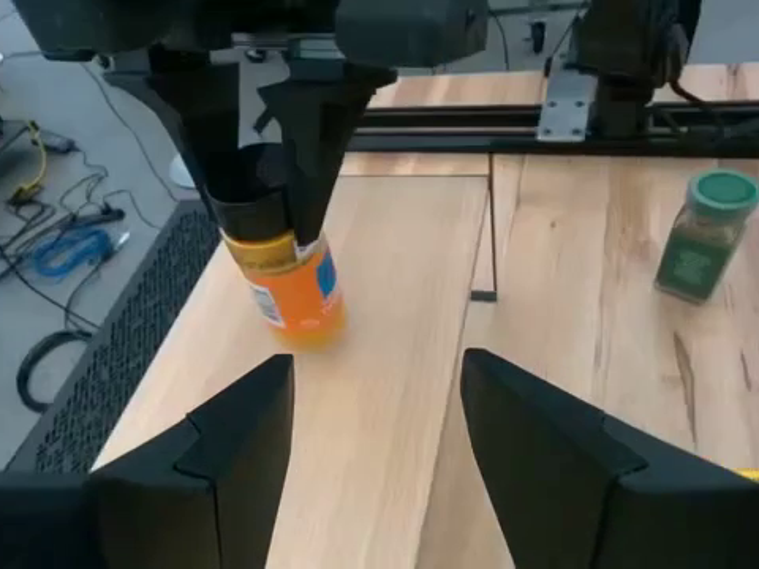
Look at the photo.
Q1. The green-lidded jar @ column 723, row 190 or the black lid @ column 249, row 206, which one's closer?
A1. black lid

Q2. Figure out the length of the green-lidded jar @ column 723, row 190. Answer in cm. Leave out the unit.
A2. 11.0

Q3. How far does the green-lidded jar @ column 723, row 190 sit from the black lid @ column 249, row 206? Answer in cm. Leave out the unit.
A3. 35.7

